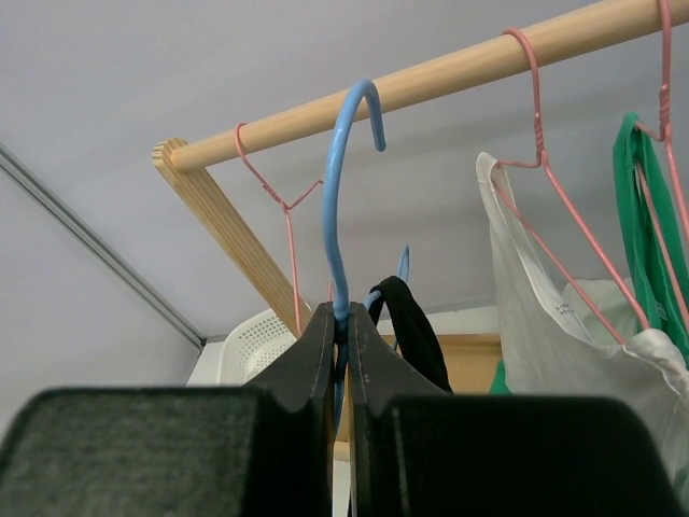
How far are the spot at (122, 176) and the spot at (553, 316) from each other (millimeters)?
Roughly 793 millimeters.
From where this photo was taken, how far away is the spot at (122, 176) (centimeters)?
Roughly 81.9 centimeters.
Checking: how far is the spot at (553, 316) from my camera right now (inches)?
Roughly 17.2 inches.
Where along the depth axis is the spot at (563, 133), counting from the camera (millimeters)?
Roughly 607 millimeters.
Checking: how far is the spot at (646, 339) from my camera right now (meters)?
Roughly 0.266 meters.
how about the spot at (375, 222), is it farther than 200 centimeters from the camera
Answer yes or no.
No.
